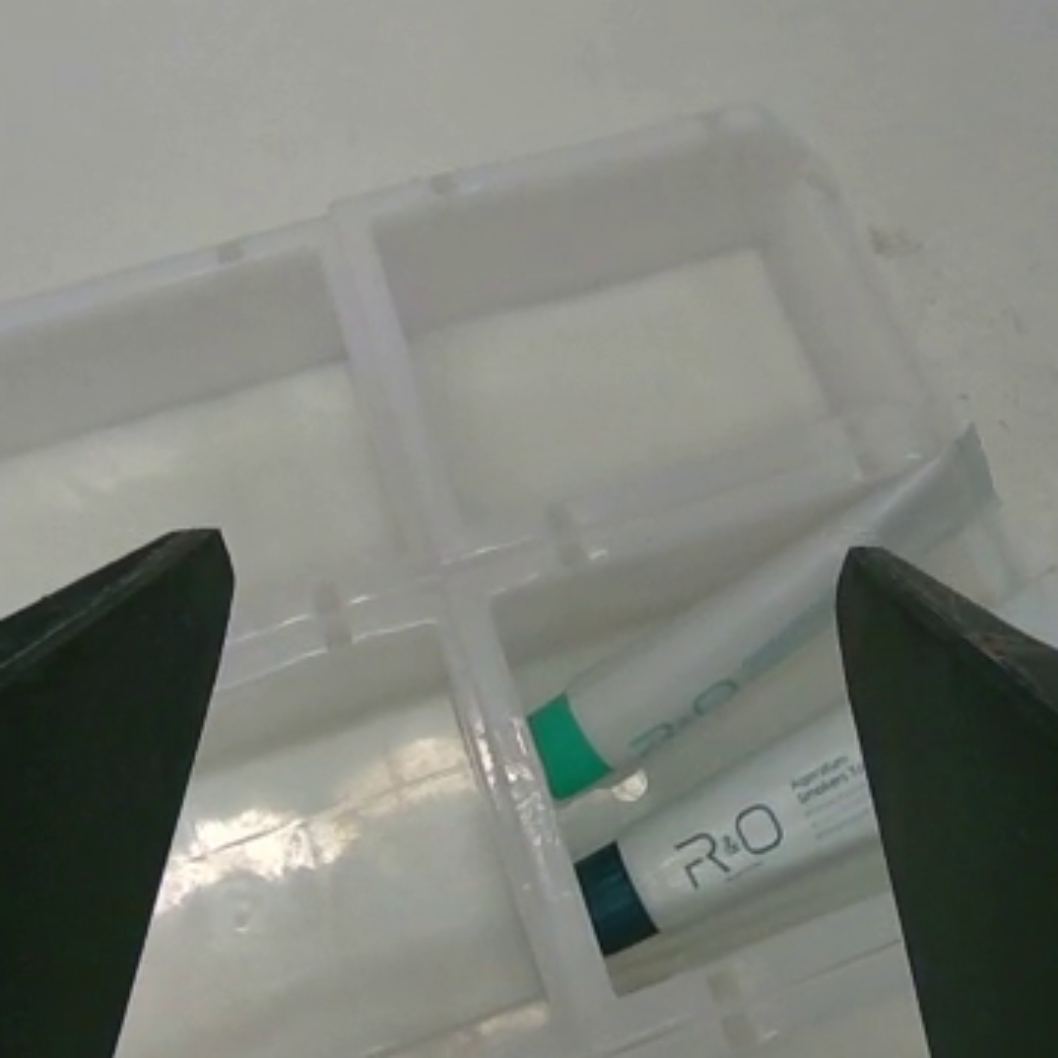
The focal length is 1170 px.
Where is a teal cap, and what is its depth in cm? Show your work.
Pixel: (568, 758)
Endpoints: (538, 711), (584, 787)
Span in the image = √((584 - 538)² + (787 - 711)²) = 89 px
True span ≈ 2.6 cm
Distance = focal length · true span / span in the image = 1170 · 2.6 / 89 = 34.2 cm
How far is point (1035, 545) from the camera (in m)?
0.404
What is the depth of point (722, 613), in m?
0.335
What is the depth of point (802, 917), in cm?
34.0
